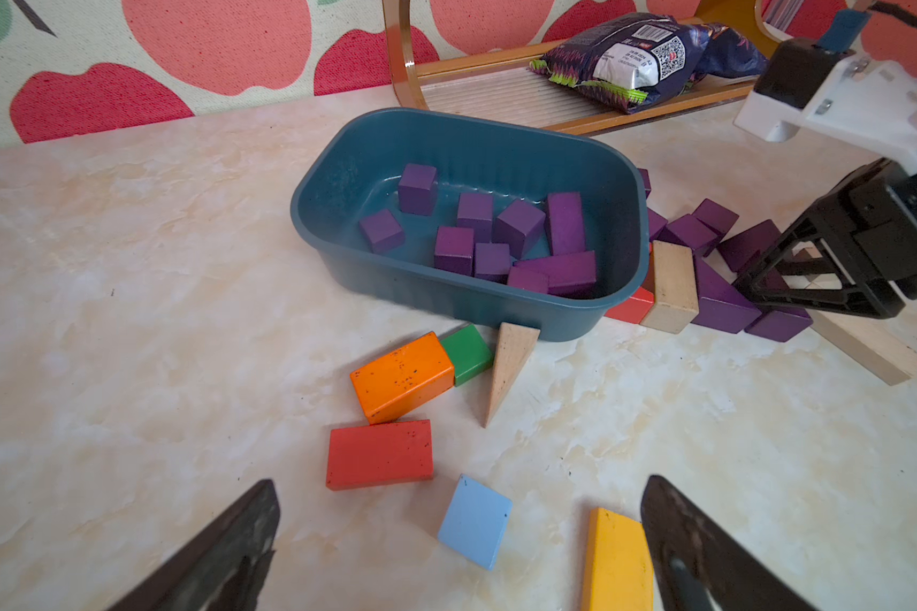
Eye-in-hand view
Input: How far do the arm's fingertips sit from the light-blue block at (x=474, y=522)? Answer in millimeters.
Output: approx 100 millimeters
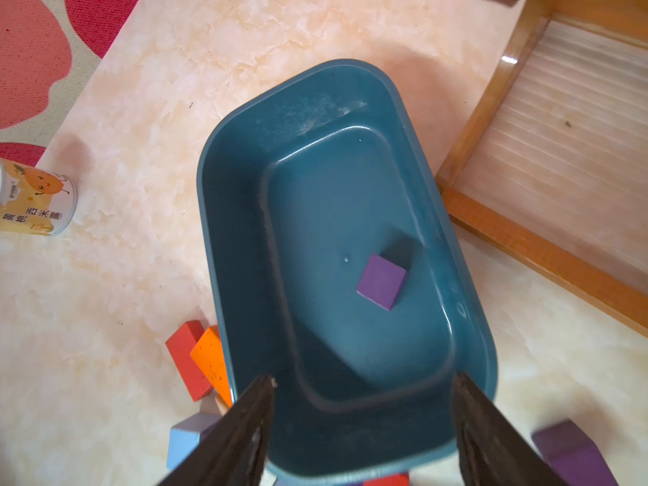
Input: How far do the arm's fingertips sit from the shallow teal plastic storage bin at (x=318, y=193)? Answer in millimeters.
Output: approx 182 millimeters
